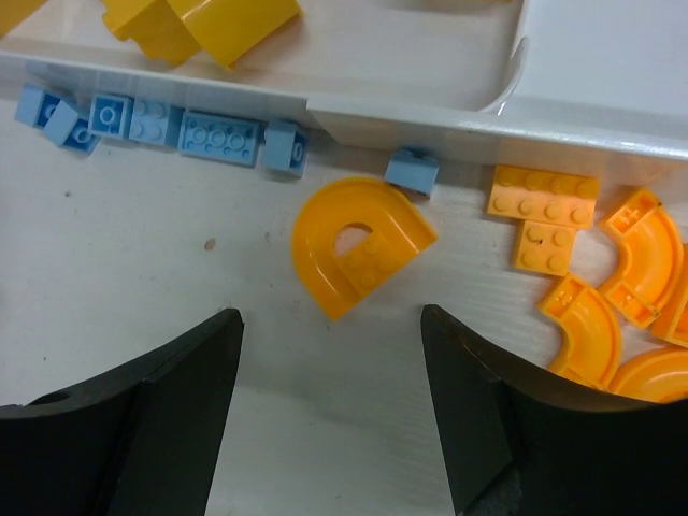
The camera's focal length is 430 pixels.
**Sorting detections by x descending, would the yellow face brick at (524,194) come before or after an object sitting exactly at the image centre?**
before

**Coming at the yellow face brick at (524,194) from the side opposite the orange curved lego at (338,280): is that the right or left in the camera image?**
right

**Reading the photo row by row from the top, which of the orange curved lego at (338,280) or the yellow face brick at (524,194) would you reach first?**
the yellow face brick

